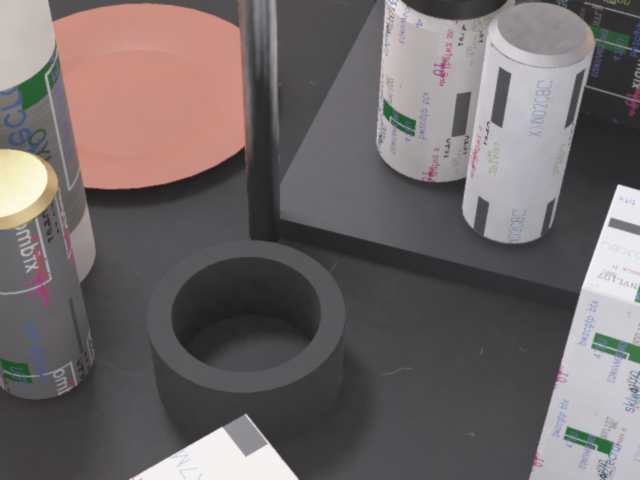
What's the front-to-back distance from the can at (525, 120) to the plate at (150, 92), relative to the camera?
About 18.2cm.
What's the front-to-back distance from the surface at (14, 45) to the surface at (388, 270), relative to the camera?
About 13.8cm.
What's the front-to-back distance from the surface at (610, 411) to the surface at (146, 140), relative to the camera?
About 26.8cm.
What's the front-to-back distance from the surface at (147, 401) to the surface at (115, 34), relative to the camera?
About 20.5cm.
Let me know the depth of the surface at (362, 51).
About 77.0cm.
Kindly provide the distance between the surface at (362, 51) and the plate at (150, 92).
About 14.7cm.
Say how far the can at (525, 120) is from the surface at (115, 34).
About 34.1cm.
